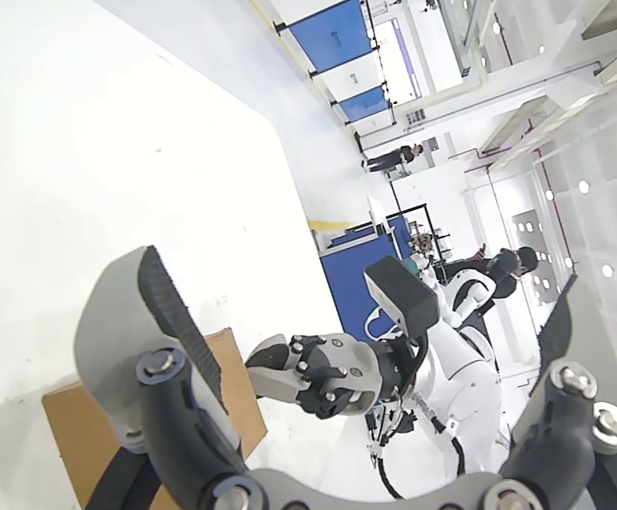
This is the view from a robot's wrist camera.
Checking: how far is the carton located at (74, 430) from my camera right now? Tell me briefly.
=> The carton located at (74, 430) sits 0.7 ft from the camera.
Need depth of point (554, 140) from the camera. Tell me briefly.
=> From where the picture was taken, point (554, 140) is about 18.4 ft away.
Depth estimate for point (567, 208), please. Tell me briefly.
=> Measured from the camera, point (567, 208) is 18.3 ft away.
